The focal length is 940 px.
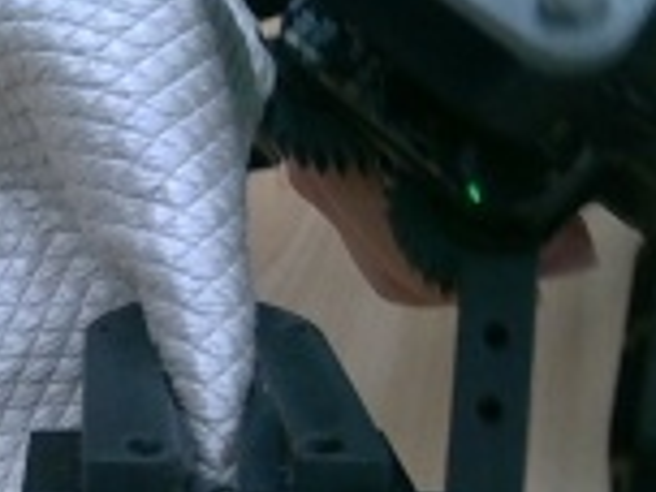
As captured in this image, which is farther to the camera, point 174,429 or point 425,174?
point 425,174

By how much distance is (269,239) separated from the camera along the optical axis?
0.301 metres

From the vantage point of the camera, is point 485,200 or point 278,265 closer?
point 485,200

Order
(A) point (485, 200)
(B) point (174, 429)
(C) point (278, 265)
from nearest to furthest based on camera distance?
(B) point (174, 429)
(A) point (485, 200)
(C) point (278, 265)

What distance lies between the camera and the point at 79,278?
116mm

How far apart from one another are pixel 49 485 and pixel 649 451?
78 mm

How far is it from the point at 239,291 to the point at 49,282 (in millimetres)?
34

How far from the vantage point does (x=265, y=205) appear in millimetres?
309

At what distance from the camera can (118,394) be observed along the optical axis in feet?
0.278

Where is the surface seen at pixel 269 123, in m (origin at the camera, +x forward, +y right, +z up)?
(0.150, -0.010, 0.019)

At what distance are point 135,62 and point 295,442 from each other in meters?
0.041

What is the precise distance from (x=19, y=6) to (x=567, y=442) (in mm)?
226

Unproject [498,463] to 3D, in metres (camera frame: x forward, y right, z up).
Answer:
(0.120, 0.020, -0.027)

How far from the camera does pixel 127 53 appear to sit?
94mm

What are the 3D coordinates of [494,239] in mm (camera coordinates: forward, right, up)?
(136, 21, 1)

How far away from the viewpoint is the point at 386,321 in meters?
0.292

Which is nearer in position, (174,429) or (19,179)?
(174,429)

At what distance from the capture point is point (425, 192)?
13.8cm

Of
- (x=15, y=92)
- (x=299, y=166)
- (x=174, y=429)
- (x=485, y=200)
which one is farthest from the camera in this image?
(x=299, y=166)

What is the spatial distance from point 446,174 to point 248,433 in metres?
0.053

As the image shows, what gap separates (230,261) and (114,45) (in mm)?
25

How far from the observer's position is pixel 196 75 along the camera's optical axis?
0.096 m

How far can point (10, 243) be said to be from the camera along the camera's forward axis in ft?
0.395
